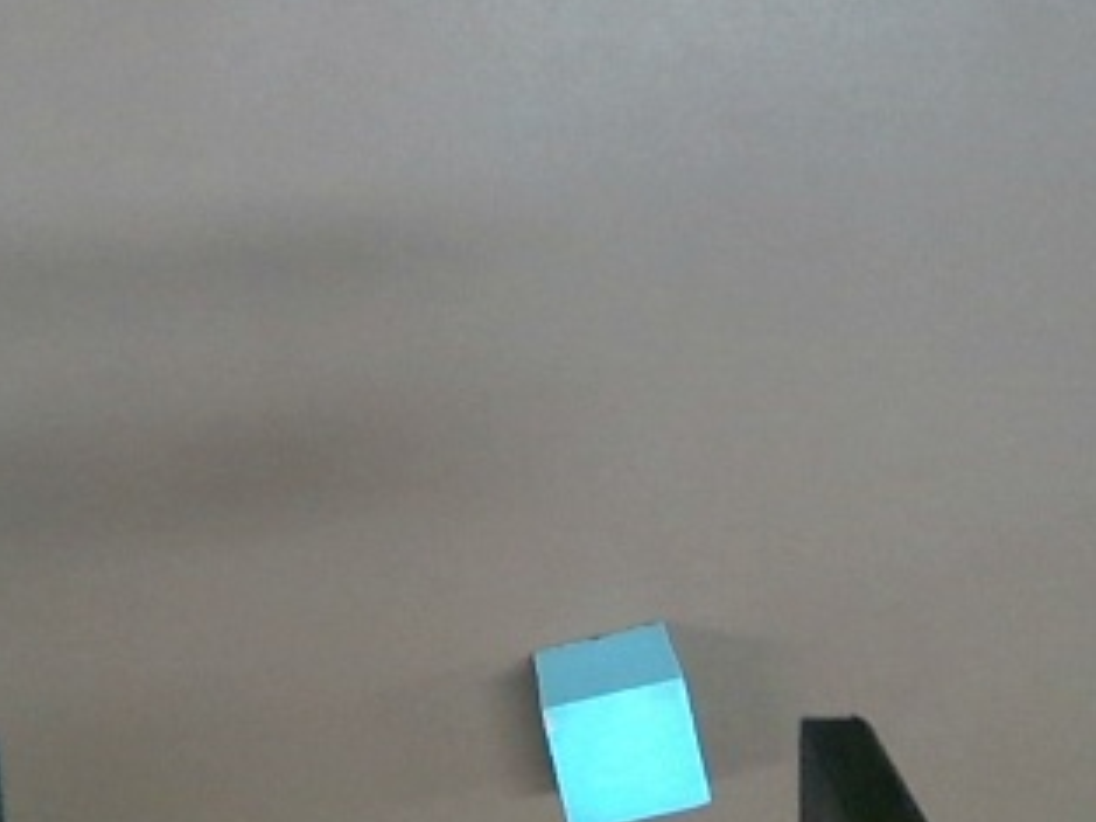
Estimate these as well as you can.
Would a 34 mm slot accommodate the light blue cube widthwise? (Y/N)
N
